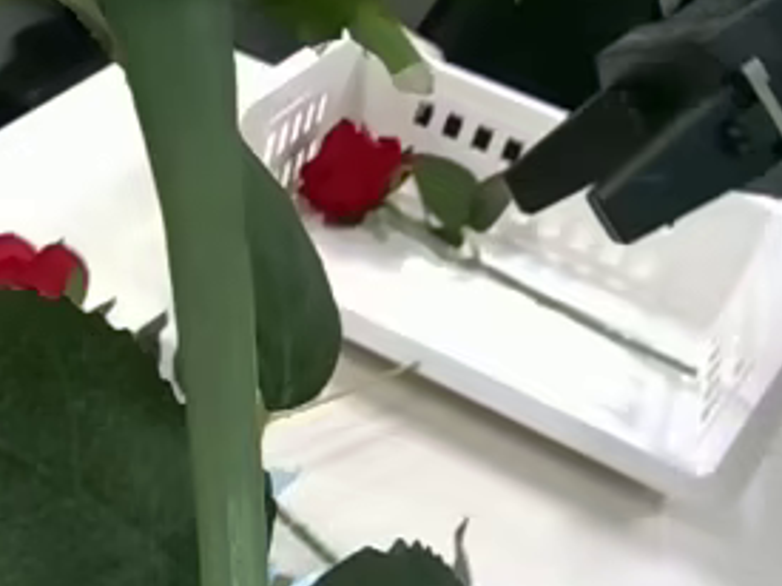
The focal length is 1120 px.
The horizontal direction the red flower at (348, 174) must move in the image to reach the white slatted plastic bin at (735, 297) is right.
The red flower at (348, 174) reaches the red rose at (9, 263) after moving, by the camera's directions, 7.6 inches to the left, 1.6 inches down and 8.8 inches back.
Toward the red flower, the white slatted plastic bin at (735, 297) must move in the image in this vertical direction: up.
